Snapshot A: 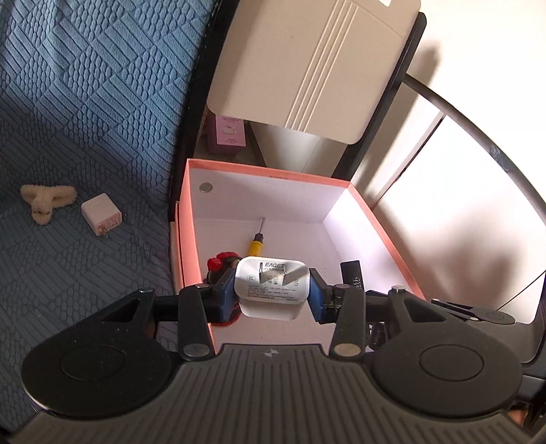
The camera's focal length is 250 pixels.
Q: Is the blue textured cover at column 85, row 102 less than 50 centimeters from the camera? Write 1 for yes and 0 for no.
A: 1
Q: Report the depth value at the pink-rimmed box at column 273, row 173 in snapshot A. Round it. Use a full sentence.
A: The distance from the camera to the pink-rimmed box at column 273, row 173 in snapshot A is 40 centimeters.
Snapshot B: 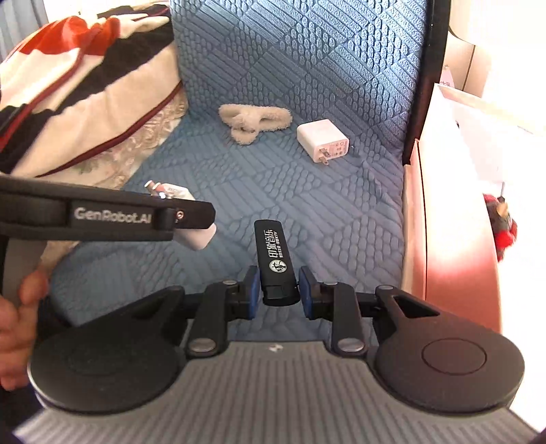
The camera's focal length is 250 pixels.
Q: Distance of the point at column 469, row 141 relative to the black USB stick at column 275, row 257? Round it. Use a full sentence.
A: The real-world distance between the black USB stick at column 275, row 257 and the point at column 469, row 141 is approximately 29 centimeters.
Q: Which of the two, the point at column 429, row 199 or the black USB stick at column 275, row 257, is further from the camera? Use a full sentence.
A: Checking the point at column 429, row 199 against the black USB stick at column 275, row 257, the farther from the camera turns out to be the point at column 429, row 199.
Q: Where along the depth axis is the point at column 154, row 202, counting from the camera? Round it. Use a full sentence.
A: The range from the camera to the point at column 154, row 202 is 9 centimeters.
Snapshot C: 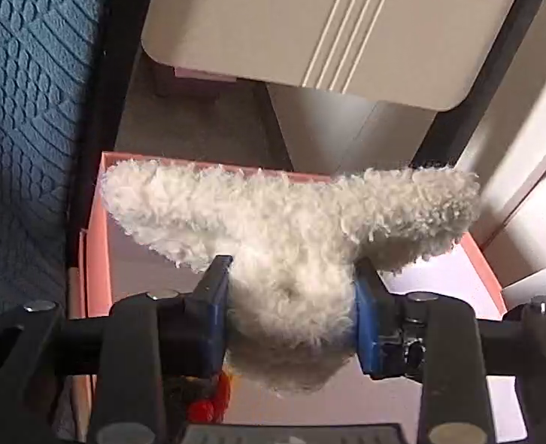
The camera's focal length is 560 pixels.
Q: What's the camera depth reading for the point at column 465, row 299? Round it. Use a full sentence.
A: The z-distance from the camera to the point at column 465, row 299 is 46 centimeters.
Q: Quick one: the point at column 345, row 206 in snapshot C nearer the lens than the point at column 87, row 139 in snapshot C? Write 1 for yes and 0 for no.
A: 1
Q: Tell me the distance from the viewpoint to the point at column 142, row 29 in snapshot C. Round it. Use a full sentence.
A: Measured from the camera, the point at column 142, row 29 in snapshot C is 34 centimeters away.
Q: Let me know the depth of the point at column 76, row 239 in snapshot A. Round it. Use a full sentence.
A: The point at column 76, row 239 in snapshot A sits 29 centimeters from the camera.
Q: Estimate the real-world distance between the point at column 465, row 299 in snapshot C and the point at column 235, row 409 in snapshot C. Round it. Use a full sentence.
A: The point at column 235, row 409 in snapshot C lies at a distance from the point at column 465, row 299 in snapshot C of about 21 centimeters.
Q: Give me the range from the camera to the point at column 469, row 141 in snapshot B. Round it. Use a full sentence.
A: The point at column 469, row 141 in snapshot B is at a depth of 25 centimeters.
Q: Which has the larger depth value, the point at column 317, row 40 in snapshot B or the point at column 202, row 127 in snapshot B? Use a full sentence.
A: Comparing the point at column 317, row 40 in snapshot B with the point at column 202, row 127 in snapshot B, the object at greater depth is the point at column 202, row 127 in snapshot B.
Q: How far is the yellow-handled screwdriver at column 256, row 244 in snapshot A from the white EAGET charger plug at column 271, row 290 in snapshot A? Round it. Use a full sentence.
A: The distance separating the yellow-handled screwdriver at column 256, row 244 in snapshot A and the white EAGET charger plug at column 271, row 290 in snapshot A is roughly 28 centimeters.
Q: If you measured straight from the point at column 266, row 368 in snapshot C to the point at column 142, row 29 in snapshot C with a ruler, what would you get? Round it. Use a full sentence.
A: The point at column 266, row 368 in snapshot C and the point at column 142, row 29 in snapshot C sit about 27 centimeters from each other.
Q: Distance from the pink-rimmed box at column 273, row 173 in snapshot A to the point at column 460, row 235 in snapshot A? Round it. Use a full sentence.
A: Going straight from the point at column 460, row 235 in snapshot A to the pink-rimmed box at column 273, row 173 in snapshot A covers 37 centimeters.
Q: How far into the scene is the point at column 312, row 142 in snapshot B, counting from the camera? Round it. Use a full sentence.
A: The estimated depth of the point at column 312, row 142 in snapshot B from the camera is 30 centimeters.
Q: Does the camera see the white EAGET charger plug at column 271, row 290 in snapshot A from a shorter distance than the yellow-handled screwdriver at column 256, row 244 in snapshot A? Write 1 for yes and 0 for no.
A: 1
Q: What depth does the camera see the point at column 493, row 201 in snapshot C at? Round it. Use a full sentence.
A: From the lens, the point at column 493, row 201 in snapshot C is about 61 centimeters away.
